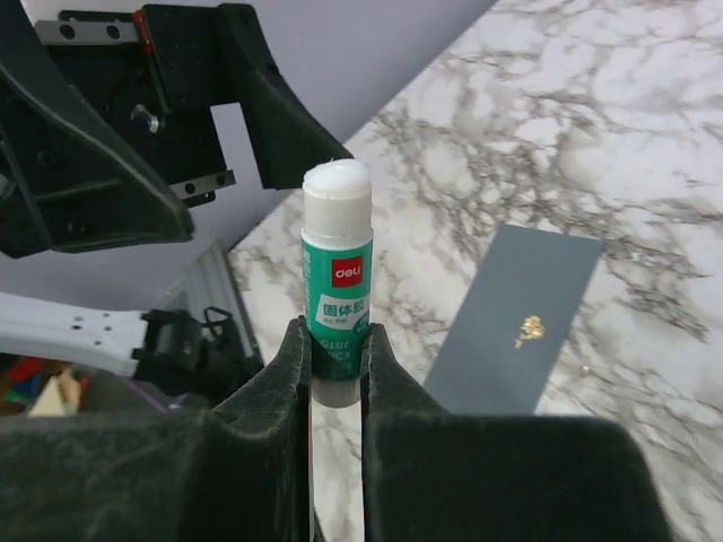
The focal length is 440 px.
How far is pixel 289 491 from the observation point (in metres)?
0.06

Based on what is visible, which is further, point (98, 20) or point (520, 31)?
point (520, 31)

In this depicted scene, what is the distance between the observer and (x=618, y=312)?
384 millimetres

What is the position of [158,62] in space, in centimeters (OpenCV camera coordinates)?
(-10.1, -10.4, 21.5)

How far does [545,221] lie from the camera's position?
0.46 meters

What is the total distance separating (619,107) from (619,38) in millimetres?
112

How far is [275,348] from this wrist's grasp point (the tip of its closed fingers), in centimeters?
47.1

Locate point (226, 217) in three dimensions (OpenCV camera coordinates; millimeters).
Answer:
(-246, -101, 786)

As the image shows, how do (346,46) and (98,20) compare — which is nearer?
(98,20)

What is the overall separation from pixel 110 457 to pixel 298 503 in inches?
1.82

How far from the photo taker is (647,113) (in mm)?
457

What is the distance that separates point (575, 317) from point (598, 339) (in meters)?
0.03

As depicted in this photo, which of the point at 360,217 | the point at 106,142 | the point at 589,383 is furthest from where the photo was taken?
the point at 589,383

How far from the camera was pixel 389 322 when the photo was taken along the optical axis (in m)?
0.51

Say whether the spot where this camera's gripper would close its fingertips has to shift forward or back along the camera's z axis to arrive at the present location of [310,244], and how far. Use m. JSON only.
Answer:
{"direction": "back", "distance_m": 0.037}

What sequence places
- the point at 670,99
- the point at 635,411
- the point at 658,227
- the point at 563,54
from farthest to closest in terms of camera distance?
the point at 563,54 → the point at 670,99 → the point at 658,227 → the point at 635,411

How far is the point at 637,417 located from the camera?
1.120 ft

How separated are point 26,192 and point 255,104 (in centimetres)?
11.4

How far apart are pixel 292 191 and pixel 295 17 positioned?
27.6cm

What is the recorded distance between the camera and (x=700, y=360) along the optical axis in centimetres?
33.6

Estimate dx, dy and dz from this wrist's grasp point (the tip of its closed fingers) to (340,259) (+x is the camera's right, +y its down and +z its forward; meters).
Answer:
(0.000, -0.023, -0.038)

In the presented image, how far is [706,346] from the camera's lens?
1.108 ft

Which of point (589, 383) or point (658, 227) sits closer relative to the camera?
point (589, 383)

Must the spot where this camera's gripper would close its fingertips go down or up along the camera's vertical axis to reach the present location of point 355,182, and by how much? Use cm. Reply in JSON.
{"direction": "up", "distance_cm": 4.1}

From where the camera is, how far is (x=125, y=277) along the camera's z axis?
0.78m

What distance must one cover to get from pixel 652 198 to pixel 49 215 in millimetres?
466

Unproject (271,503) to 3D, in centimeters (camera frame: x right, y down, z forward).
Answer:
(-1.2, 3.0, 5.7)
